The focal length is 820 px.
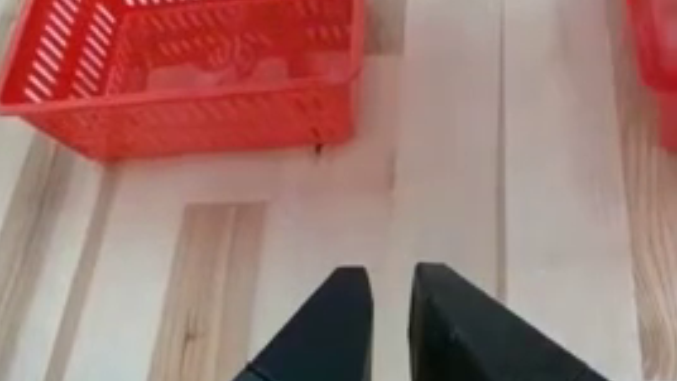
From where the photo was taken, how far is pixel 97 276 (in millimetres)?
343

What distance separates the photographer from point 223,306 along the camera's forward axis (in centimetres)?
32.3

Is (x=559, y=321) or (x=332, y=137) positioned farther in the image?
(x=332, y=137)

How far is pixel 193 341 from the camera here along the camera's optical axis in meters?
0.318

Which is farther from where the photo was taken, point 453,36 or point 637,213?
point 453,36

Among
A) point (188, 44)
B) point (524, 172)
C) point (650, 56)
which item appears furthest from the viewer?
point (188, 44)

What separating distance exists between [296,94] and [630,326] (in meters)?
0.145

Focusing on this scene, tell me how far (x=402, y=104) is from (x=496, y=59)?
0.148 ft

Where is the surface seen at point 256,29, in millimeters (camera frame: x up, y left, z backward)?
(79, 40, -396)

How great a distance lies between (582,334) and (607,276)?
0.079 feet

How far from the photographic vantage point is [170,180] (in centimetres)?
36.1

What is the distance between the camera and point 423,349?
0.099 meters

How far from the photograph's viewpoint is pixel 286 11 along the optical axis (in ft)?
1.300

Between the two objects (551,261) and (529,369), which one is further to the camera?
(551,261)

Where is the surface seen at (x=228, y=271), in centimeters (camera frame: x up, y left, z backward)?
(-3.2, 4.4, -33.1)

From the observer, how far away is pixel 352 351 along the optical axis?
79 millimetres

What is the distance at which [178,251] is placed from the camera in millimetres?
341

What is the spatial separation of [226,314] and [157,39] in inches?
6.24

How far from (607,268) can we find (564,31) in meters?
0.113

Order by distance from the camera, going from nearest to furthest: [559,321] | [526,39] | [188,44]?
[559,321] < [526,39] < [188,44]

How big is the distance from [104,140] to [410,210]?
135 millimetres

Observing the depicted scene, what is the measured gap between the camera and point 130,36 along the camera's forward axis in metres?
0.410

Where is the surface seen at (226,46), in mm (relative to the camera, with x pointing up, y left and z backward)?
(70, 55, -395)
